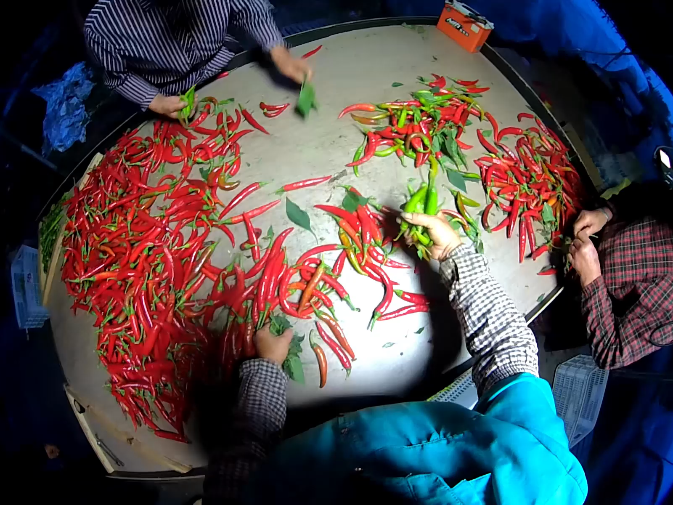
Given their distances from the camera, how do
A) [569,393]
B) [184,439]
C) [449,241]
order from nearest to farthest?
[449,241], [184,439], [569,393]

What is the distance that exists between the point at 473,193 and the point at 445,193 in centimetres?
9.0

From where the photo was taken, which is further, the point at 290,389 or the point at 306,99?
the point at 306,99

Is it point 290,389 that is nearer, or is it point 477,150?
point 290,389

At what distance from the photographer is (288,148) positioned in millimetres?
643

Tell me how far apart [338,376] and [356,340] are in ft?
0.300

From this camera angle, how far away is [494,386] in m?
0.251

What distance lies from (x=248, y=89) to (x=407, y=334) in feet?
2.822

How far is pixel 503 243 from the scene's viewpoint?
585mm

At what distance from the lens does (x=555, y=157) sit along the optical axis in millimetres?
630

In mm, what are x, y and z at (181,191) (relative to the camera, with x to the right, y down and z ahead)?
(-423, -166, 603)

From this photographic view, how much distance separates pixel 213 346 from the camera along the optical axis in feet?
1.699

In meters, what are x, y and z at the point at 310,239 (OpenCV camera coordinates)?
(-0.060, -0.029, 0.593)

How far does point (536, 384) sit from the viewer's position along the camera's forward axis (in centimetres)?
20.8

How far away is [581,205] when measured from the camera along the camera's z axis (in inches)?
22.69

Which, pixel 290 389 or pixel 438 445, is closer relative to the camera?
pixel 438 445

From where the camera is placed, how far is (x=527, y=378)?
22.2cm

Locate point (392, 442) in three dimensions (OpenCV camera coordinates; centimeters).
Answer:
(5.9, 20.7, 22.3)

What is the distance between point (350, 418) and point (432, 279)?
36.6 centimetres

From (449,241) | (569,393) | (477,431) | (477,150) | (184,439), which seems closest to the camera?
(477,431)

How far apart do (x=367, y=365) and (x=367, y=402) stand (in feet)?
0.332

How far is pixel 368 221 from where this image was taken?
0.563m

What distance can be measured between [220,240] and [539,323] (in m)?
1.007
